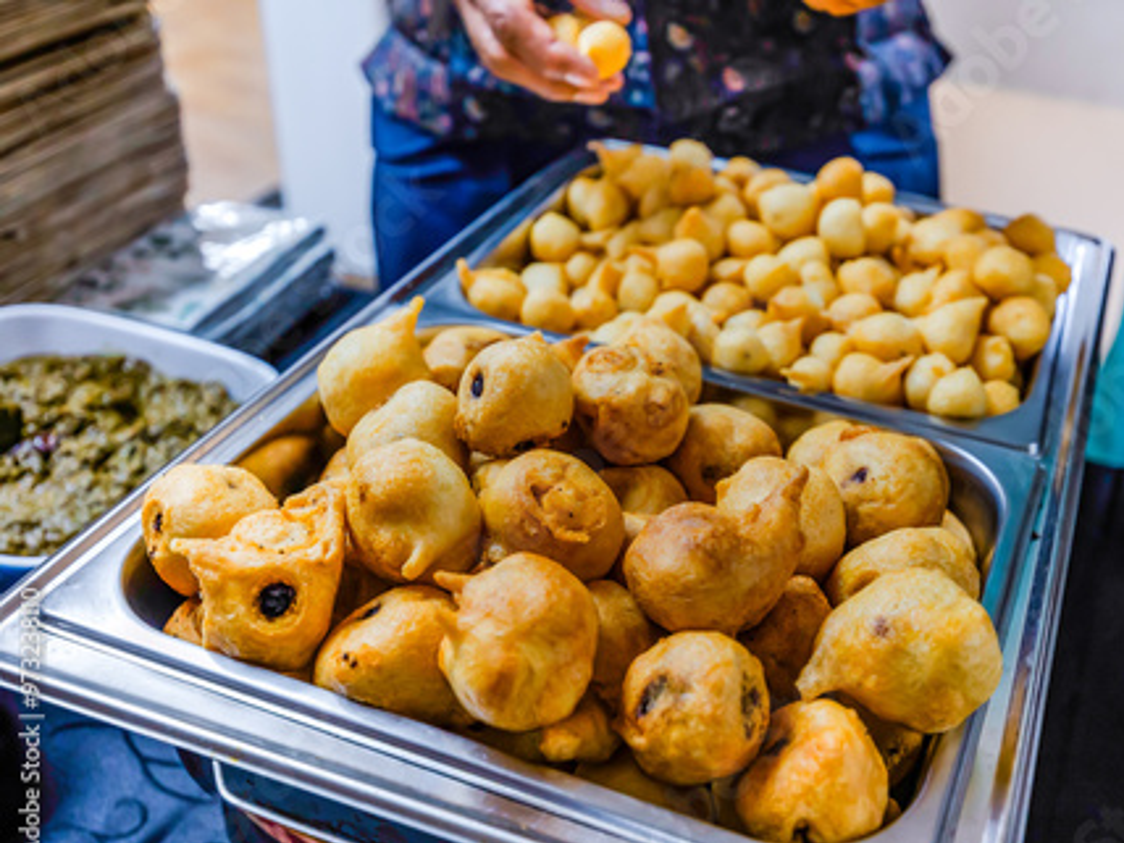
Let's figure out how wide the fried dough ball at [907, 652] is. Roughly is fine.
6 centimetres.
